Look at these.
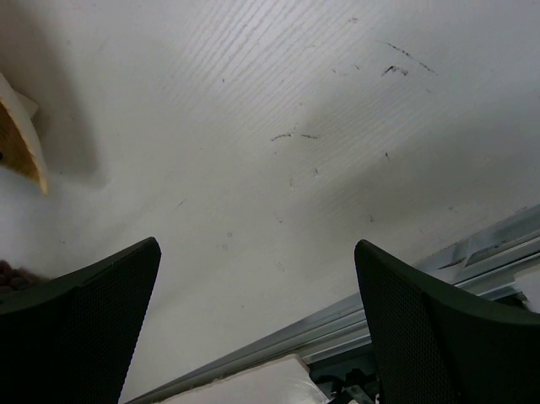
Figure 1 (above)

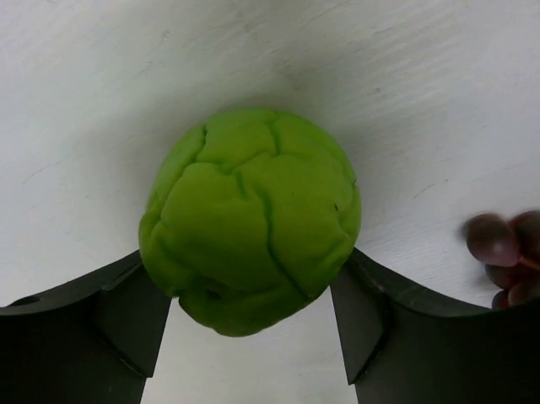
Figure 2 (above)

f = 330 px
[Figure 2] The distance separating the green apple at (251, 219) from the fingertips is 7 centimetres.
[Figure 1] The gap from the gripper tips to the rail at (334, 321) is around 19 centimetres.
